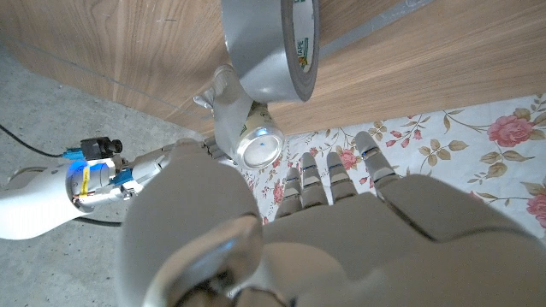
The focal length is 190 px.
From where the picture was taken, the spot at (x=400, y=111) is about 42.0cm away.
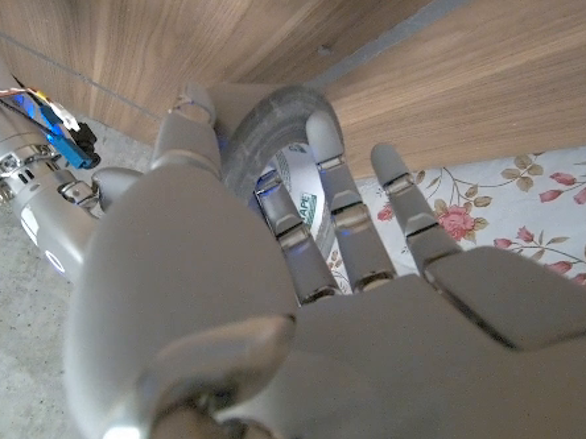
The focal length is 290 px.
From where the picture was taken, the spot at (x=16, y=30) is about 43.1cm away.
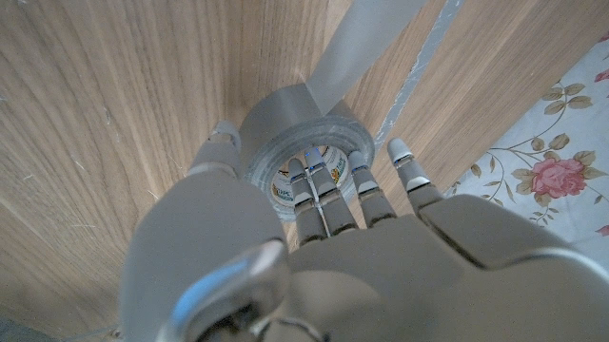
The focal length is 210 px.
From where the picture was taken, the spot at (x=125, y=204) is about 21.6cm away.
